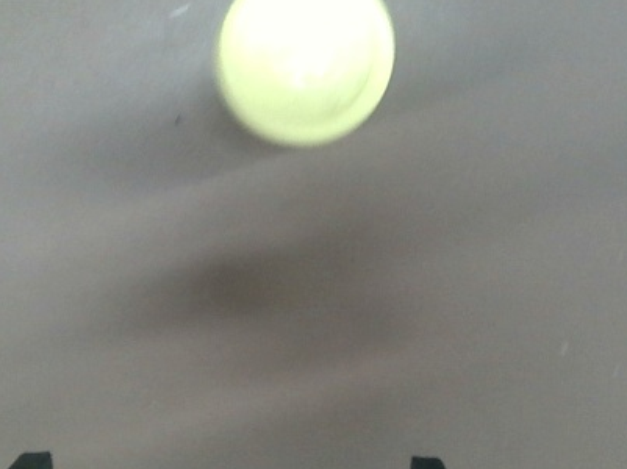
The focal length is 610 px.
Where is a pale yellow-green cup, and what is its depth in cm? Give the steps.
Position in the image: (307, 39)
Edges: (216, 52), (393, 52)
Size in the image = 393 − 216 = 177 px
Real size ≈ 5.8 cm
Depth = focal length × real size / size in the image = 610 × 5.8 / 177 = 20.0 cm
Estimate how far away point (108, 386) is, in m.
0.32
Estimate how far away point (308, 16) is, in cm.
18.8
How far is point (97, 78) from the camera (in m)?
0.27
